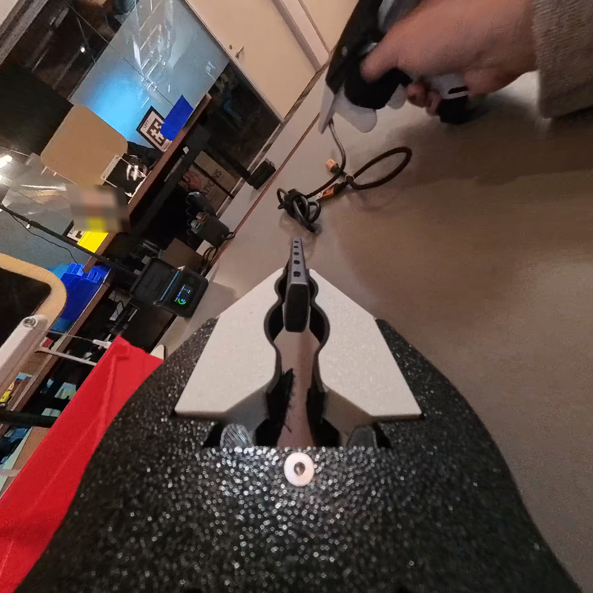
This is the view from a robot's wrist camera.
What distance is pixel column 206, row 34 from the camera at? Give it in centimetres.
Roughly 299.6 centimetres from the viewpoint.
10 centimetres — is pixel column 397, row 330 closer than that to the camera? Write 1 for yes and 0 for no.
0
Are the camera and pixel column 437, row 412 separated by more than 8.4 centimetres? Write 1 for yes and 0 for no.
0
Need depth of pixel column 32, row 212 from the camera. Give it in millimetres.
Depth: 2794 millimetres.
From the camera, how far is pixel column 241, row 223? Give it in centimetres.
I'd estimate 48.1 centimetres.
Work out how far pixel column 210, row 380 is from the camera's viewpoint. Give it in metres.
About 0.072 metres from the camera.
